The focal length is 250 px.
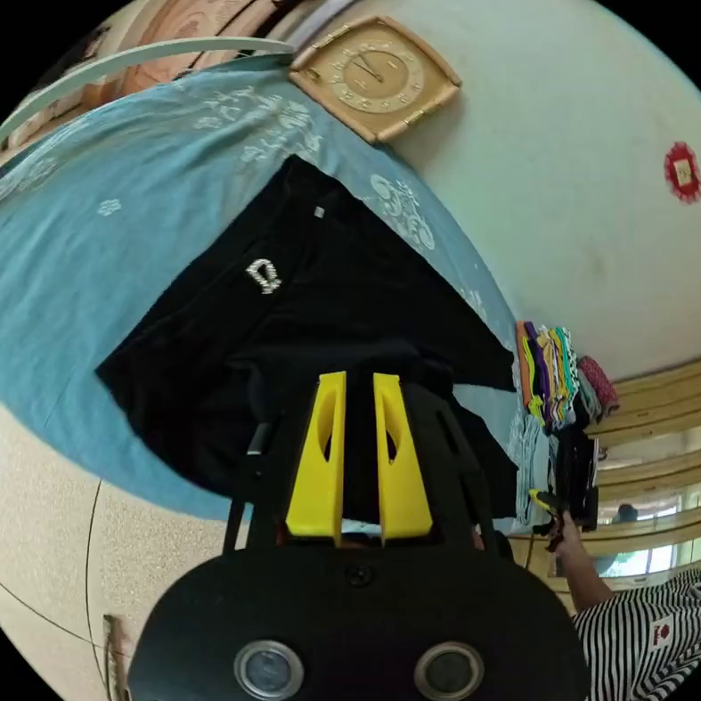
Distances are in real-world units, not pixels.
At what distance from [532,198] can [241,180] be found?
1.28 m

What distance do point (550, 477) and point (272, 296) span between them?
1931 millimetres

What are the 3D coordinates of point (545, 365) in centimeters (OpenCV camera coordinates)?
(113.5, 5.3, 119.8)

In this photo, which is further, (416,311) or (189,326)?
(416,311)

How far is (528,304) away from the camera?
143.5 centimetres

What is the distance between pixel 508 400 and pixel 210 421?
1.19 metres

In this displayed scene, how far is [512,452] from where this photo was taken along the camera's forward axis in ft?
3.05

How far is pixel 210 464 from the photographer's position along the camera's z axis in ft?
0.80

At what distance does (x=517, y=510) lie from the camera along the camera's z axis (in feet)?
2.75

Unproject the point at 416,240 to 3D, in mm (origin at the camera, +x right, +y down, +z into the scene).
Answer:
(217, -377, 795)

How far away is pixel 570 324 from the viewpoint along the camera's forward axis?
141.4cm

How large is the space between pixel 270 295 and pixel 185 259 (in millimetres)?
135

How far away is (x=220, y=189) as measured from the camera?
36.3 cm

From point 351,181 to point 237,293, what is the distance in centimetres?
54.7

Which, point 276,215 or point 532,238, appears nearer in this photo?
point 276,215

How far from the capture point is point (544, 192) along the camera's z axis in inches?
34.23

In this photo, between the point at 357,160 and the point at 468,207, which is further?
the point at 468,207

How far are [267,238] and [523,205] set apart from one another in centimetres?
128.0

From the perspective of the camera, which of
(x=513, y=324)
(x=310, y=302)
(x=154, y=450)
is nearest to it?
(x=154, y=450)

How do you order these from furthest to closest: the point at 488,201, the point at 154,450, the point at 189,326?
the point at 488,201, the point at 189,326, the point at 154,450

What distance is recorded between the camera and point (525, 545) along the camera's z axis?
5.213 ft

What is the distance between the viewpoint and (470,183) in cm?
99.9

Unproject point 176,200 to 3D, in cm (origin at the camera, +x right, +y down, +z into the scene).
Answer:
(-27.0, -24.3, 30.4)
